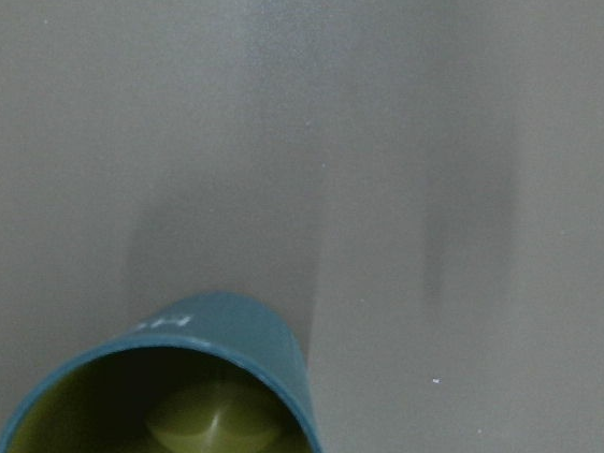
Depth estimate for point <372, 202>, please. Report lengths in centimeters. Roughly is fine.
That's 22 centimeters.
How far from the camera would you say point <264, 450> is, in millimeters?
Approximately 216 millimeters.
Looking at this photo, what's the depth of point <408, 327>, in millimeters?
Point <408, 327> sits about 221 millimeters away.
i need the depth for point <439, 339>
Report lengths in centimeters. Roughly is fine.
I'd estimate 22 centimeters.
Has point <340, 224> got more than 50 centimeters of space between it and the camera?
No.
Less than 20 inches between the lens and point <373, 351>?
Yes.
